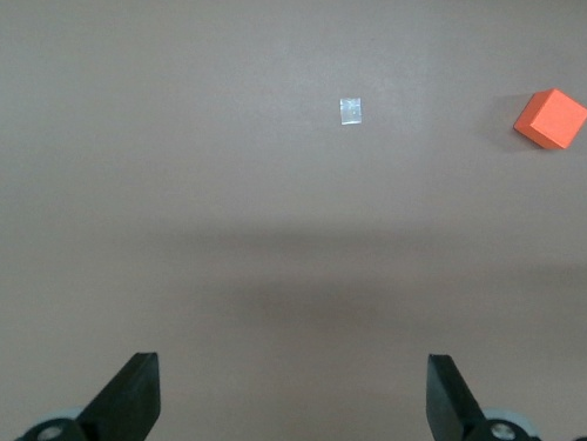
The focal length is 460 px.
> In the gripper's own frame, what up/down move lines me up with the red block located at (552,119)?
4.4in up
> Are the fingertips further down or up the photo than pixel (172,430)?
up
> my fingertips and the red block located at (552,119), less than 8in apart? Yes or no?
no
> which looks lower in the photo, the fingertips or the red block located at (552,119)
the fingertips
